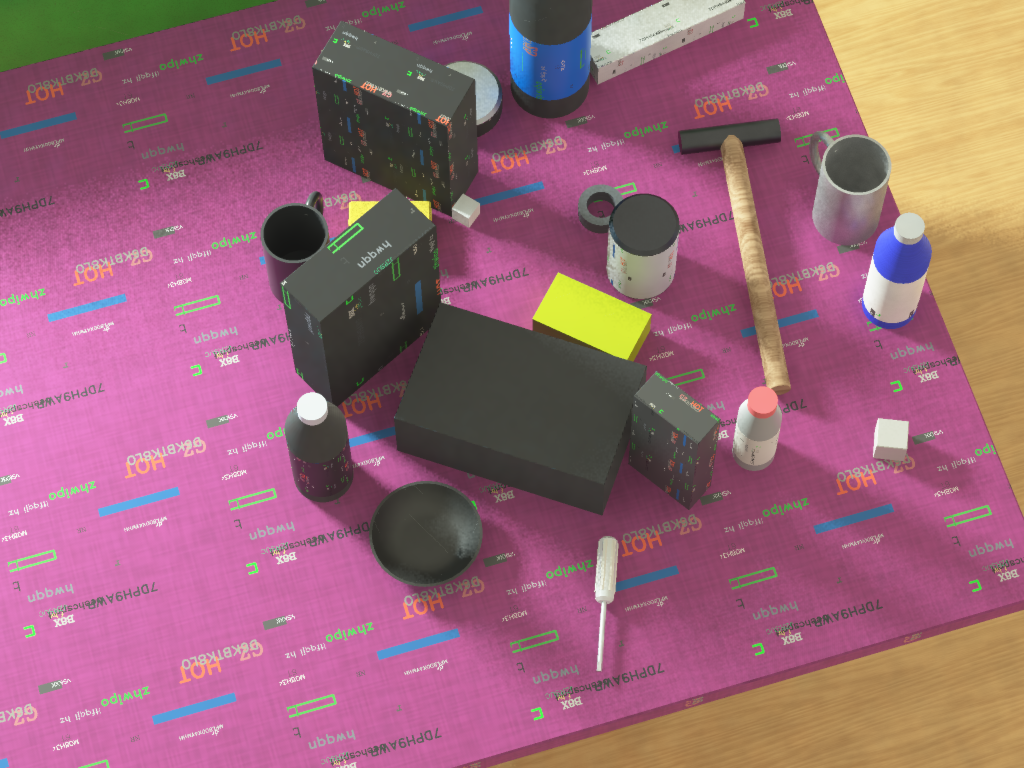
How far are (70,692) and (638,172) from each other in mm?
837

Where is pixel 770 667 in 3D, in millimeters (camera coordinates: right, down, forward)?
(262, 288, 2869)

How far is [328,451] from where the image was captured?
2.83m

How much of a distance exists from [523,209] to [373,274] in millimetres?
321

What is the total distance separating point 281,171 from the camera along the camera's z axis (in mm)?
3109

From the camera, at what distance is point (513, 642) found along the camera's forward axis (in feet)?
9.45

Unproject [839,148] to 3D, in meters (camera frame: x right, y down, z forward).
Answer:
(0.349, -0.251, 3.008)

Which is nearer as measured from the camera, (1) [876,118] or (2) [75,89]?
(2) [75,89]

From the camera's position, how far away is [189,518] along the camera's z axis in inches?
115.73

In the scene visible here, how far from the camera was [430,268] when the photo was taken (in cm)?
290.9

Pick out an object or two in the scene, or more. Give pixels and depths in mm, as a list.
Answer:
- bottle (897, 273): 2910 mm
- hammer (747, 230): 3047 mm

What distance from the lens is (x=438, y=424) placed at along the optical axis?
2.89 meters

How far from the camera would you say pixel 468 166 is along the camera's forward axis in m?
3.06

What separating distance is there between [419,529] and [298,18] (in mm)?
638

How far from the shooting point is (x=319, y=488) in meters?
2.91

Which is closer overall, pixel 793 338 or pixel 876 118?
pixel 793 338

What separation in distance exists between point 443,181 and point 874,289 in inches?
18.55
